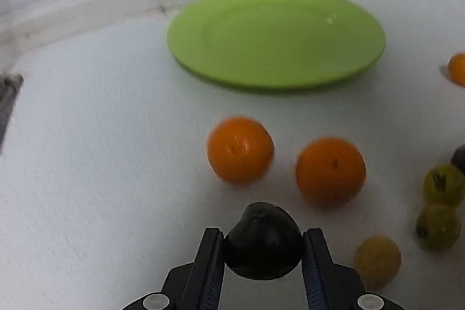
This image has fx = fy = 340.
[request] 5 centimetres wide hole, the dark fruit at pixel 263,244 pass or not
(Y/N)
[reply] Y
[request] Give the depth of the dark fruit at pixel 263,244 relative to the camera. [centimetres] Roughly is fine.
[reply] About 11 centimetres
